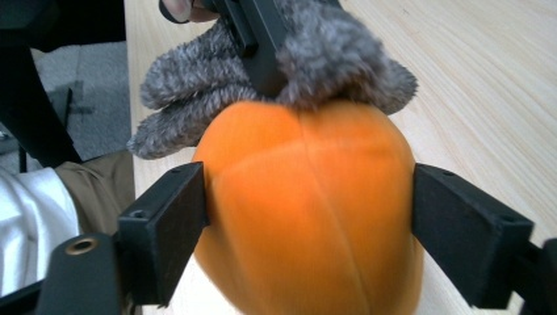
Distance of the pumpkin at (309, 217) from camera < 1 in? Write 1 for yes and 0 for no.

0

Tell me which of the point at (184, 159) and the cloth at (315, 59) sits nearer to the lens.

The cloth at (315, 59).

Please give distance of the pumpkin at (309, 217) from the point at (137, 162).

8.6 in.

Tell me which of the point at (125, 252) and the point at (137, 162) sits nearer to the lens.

The point at (125, 252).

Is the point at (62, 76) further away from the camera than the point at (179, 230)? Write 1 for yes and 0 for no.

1

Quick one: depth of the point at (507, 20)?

13.4 in.

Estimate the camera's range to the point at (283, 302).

3.2 in.

